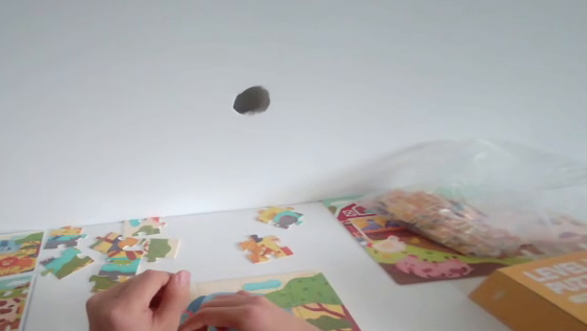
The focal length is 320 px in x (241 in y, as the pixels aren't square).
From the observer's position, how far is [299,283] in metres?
0.368

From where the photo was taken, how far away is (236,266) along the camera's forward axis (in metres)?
0.384

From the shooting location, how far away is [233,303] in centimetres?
24.3

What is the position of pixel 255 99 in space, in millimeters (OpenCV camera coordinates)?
(-51, -104, 445)

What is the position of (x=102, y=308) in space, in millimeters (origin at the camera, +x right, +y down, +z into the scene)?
(-128, 126, 179)

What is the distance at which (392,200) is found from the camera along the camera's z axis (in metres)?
0.517

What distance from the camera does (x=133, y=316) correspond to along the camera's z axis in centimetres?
18.0

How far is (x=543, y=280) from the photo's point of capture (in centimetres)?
34.6

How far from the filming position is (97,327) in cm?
17.9

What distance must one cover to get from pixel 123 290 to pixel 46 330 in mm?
177

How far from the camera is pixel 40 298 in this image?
0.285 meters

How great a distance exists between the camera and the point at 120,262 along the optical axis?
1.189ft

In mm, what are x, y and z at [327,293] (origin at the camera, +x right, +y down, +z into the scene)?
(43, 187, 356)
